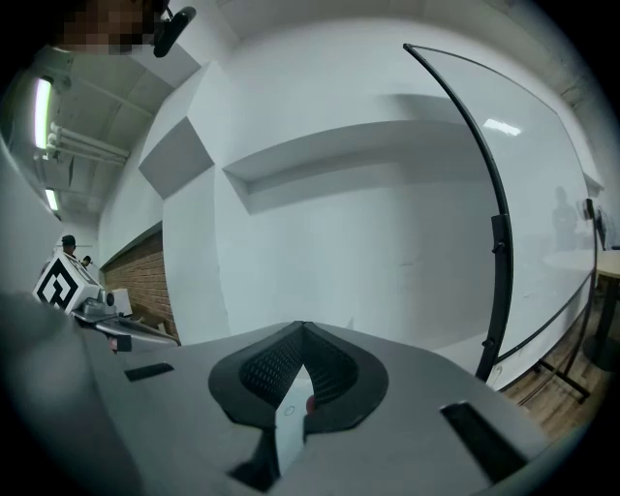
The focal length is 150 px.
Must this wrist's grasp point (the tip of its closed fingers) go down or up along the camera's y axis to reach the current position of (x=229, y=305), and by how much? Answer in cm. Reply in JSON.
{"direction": "down", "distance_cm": 12.8}

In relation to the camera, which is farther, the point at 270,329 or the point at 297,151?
the point at 297,151

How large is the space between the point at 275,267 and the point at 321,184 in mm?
372

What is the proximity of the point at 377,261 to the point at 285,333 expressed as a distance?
1.551 feet

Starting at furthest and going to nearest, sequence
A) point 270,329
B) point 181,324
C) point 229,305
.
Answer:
point 181,324 → point 229,305 → point 270,329

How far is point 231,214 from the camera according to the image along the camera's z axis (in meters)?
0.49

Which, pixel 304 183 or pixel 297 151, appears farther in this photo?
pixel 304 183

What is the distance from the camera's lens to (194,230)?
449mm

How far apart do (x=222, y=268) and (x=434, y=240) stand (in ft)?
2.41

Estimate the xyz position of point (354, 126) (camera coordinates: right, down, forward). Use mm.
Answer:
(132, -367, 349)

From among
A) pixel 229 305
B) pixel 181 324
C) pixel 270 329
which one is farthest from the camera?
pixel 181 324

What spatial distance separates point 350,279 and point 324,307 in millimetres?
147

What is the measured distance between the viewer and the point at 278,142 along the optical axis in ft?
1.30

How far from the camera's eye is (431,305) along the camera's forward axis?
1.431ft

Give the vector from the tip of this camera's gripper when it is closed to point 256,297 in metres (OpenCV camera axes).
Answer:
(-0.211, 0.143, 0.457)

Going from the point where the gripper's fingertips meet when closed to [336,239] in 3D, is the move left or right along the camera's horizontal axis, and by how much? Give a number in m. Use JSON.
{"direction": "right", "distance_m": 0.105}

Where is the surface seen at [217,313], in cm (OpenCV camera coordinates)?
(-30.6, 21.1, 41.9)

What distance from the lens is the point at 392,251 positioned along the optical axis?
47.5cm

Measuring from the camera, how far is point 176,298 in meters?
0.49

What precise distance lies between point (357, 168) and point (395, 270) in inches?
15.84

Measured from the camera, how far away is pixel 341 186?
512mm

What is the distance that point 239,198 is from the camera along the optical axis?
0.55 meters

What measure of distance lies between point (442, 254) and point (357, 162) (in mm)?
466

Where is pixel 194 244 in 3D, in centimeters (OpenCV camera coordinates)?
(-41.4, -1.9, 44.8)

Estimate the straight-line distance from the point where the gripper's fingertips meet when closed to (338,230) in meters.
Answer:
0.44

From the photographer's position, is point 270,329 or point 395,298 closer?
point 270,329

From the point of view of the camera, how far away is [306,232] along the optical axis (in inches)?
21.48
